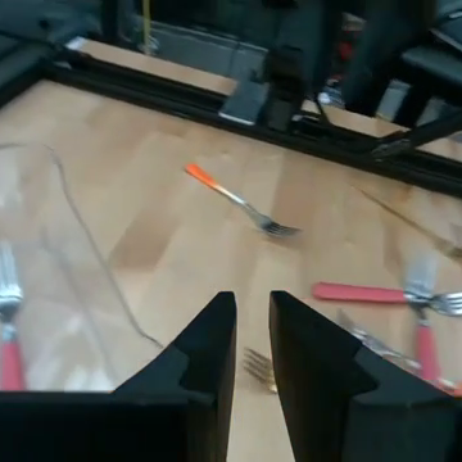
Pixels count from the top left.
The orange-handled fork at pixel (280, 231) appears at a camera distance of forty-seven centimetres.
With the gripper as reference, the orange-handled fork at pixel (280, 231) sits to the right.
